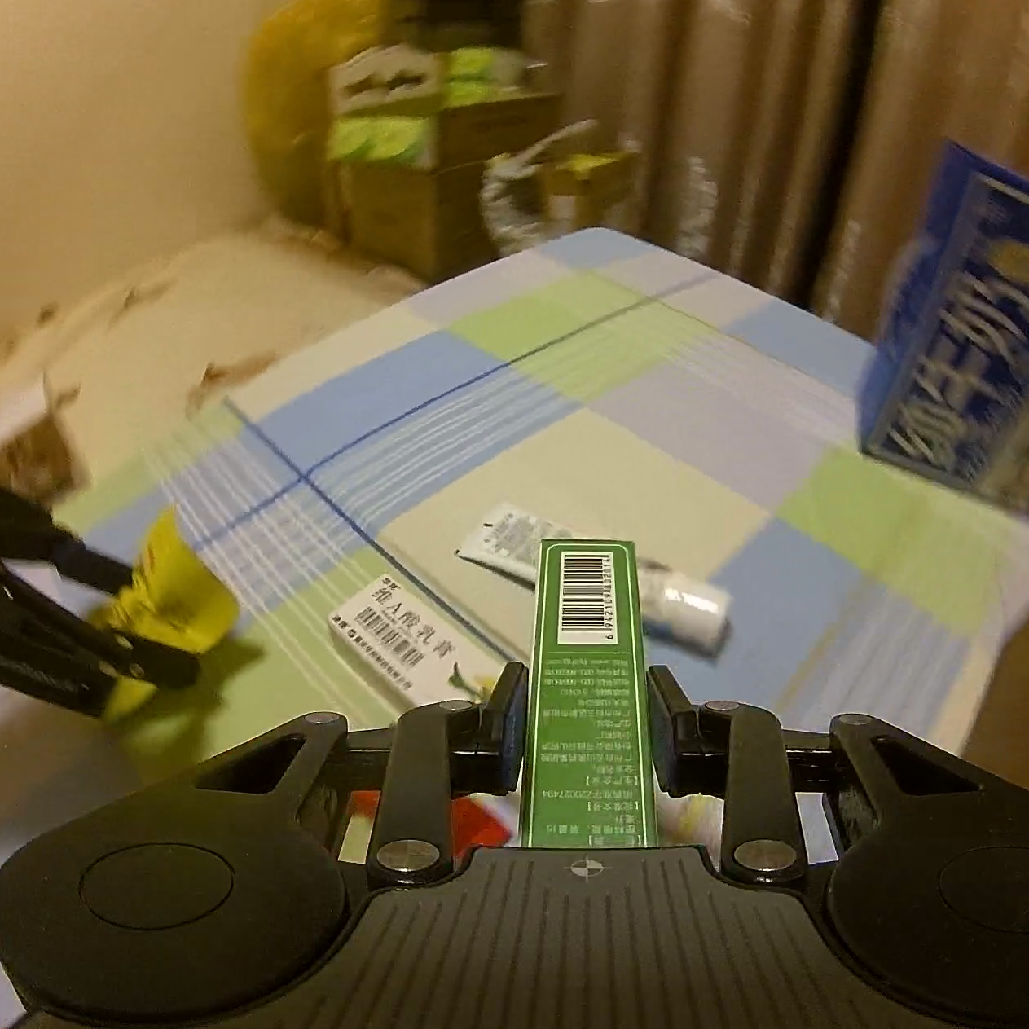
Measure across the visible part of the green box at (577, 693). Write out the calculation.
True size ≈ 2.4 cm
Edges: (529, 692), (646, 695)
Size in pixels = √((646 − 529)² + (695 − 692)²) = 117 px
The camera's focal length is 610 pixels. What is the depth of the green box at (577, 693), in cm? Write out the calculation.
Distance = focal length × true size ÷ size in pixels = 610 × 2.4 ÷ 117 = 12.5 cm
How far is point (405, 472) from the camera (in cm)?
34.4
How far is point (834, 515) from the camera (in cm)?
35.3
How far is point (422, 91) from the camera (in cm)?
116.2
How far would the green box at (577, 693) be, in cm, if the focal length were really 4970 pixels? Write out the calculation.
Distance = focal length × true size ÷ size in pixels = 4970 × 2.4 ÷ 117 = 101.9 cm
